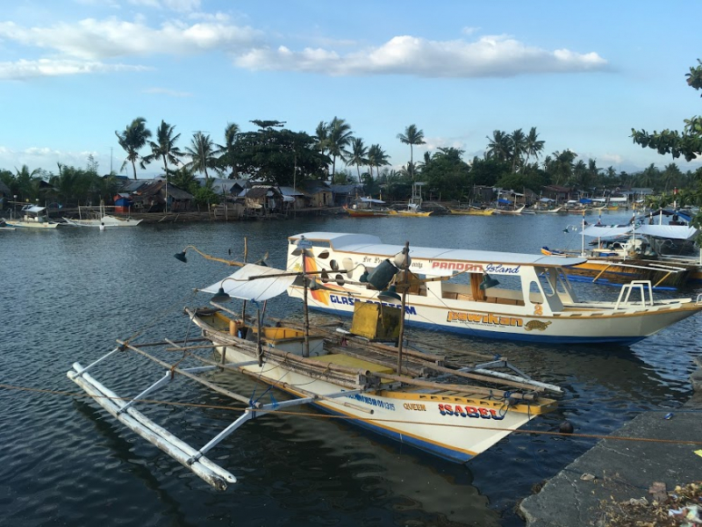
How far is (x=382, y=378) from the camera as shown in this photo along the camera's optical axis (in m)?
11.0

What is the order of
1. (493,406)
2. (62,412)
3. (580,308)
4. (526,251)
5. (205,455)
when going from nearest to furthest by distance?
(493,406) → (205,455) → (62,412) → (580,308) → (526,251)

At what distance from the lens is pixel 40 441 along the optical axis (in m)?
12.3

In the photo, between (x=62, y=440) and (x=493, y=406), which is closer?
(x=493, y=406)

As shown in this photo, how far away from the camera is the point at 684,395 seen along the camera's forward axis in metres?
14.5

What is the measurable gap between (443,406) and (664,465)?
387 cm

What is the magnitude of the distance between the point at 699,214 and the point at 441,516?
24.0 feet

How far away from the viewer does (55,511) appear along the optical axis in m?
9.64

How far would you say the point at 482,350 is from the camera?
18.5 meters

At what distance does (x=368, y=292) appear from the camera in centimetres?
2173

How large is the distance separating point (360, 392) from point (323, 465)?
1707 millimetres

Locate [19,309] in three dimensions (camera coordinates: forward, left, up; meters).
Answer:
(24.20, 15.27, -2.12)

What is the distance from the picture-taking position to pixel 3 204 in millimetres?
74375

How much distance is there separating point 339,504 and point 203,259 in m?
31.8

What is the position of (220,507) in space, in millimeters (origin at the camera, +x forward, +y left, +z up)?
(9633, 2391, -4469)

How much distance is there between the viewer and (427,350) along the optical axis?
1792 cm

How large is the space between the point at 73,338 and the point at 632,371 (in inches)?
769

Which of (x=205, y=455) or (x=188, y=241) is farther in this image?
(x=188, y=241)

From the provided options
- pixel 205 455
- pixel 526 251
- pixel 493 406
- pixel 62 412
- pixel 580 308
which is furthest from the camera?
pixel 526 251

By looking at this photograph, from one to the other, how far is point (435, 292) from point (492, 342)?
2.93 m

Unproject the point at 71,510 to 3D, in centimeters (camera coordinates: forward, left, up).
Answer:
(967, 515, -455)

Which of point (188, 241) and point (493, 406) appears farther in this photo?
point (188, 241)

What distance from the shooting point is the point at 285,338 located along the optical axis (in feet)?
45.9
